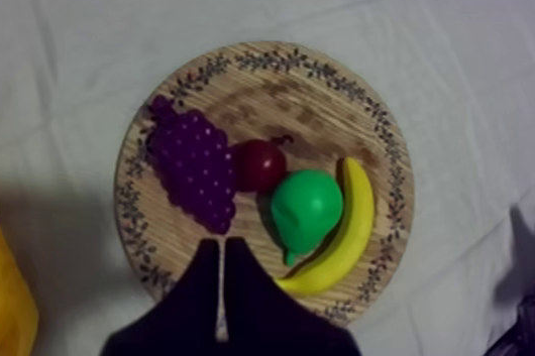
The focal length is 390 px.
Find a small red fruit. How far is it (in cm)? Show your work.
Location: (258, 165)
Edges: (260, 140), (260, 192)
Size in pixels = 192 - 140 = 52 px
Actual size ≈ 4.8 cm
Distance = focal length * actual size / size in pixels = 390 * 4.8 / 52 = 36.0 cm
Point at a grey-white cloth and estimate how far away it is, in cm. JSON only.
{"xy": [24, 57], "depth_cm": 38.5}
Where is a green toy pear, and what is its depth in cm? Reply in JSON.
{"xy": [307, 209], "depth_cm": 34.2}
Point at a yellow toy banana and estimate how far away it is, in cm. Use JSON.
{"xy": [347, 234], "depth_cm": 37.0}
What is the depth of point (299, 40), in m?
0.429
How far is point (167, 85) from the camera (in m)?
0.391
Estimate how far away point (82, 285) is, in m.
0.364
